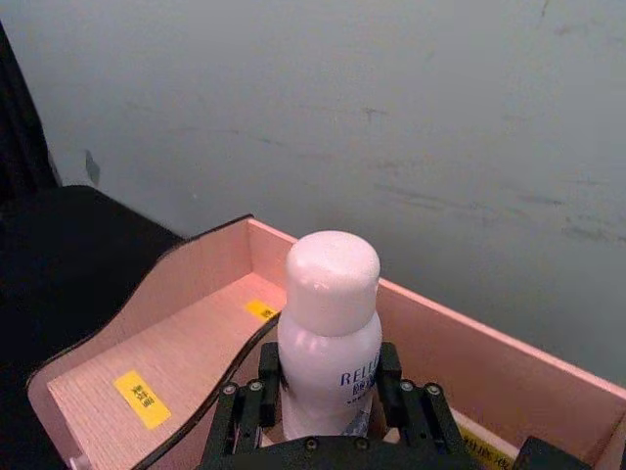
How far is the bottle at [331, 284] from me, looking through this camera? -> 12.1 centimetres
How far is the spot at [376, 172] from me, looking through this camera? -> 32.1 centimetres
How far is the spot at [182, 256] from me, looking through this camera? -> 29.2 centimetres
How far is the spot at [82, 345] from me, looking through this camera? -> 25.7 centimetres
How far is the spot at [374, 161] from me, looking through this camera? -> 31.8 centimetres
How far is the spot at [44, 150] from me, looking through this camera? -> 85.5 centimetres
